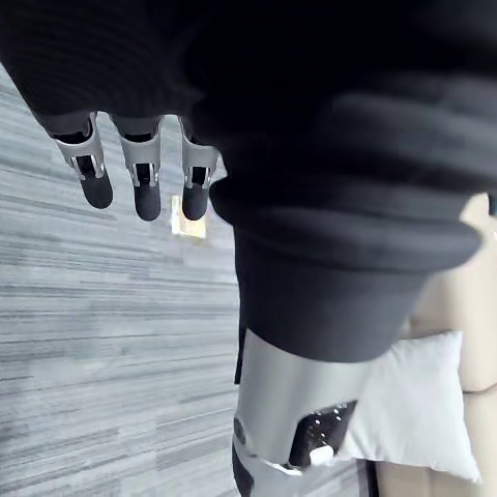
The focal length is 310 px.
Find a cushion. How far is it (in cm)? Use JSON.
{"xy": [408, 419], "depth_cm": 93.9}
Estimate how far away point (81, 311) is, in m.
0.576
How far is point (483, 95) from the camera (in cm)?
4.9
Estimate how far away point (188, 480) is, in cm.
66.7
